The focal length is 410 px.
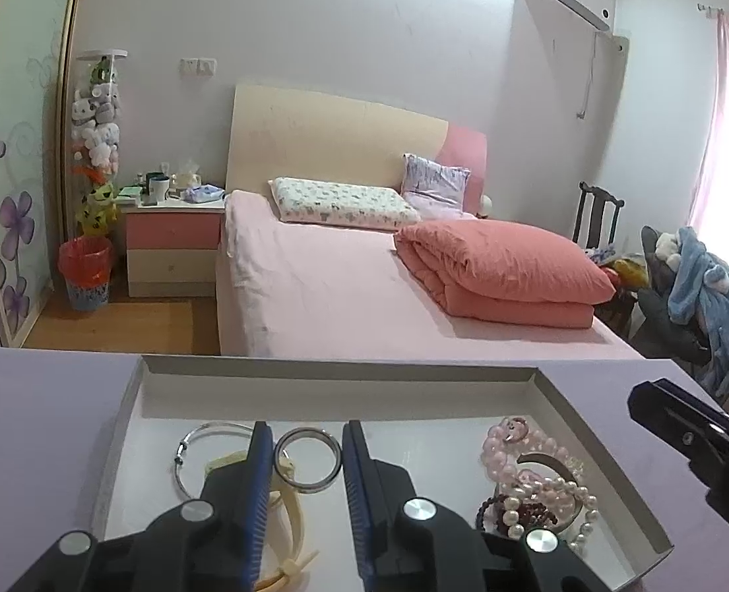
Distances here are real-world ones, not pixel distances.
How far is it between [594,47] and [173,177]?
3.036 m

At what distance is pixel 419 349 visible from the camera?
1.011 m

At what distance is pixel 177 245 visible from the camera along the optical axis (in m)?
1.681

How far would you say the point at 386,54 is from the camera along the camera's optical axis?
6.314 feet

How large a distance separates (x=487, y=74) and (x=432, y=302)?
5.666 feet

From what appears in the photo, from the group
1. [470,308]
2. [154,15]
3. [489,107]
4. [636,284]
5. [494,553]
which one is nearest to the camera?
[494,553]

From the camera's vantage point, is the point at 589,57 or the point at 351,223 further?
the point at 589,57

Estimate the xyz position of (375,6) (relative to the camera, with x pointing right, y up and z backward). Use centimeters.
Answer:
(12.1, 156.3, -178.0)

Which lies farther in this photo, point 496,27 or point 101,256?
point 496,27

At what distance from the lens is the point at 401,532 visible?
70 mm

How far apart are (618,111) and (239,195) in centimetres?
280.6

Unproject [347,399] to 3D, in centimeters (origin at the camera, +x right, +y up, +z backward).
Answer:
(-1.2, -7.4, -28.4)

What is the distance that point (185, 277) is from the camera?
5.764ft

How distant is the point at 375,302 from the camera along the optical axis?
3.874ft

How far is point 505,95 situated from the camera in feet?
7.360

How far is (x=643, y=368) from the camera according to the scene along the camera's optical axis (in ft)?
1.606

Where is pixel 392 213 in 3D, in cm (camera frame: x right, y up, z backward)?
(12.9, 37.0, -180.6)

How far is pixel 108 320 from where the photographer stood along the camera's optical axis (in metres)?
1.509

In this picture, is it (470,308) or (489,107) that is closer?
(470,308)

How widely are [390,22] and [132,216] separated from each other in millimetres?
1662

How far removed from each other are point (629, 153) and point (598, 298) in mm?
1867

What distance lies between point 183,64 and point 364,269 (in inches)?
54.33

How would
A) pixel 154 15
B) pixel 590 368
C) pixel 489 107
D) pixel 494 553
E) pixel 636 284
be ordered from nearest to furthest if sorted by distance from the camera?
pixel 494 553
pixel 590 368
pixel 154 15
pixel 636 284
pixel 489 107
